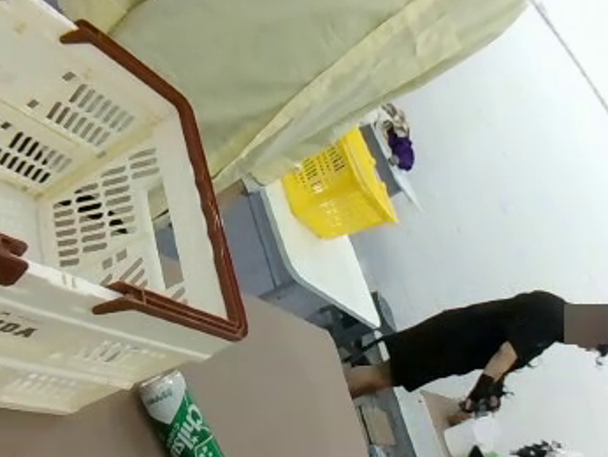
- Is point (477, 108) out past 30 ft from the camera? Answer yes or no.
- no
- Now determine: point (303, 387) or point (468, 420), which is farther from the camera? Answer in a sentence.
- Comparing point (468, 420) and point (303, 387), the more distant object is point (468, 420).
- Please report the distance between the lens and point (529, 130). Answer in feet. Answer in a sentence.
- In this image, the depth of point (529, 130) is roughly 14.3 ft.
- distance camera point (491, 104)
Answer in feet. Answer in a sentence.
- Judging by eye, point (491, 104) is 14.9 ft from the camera.
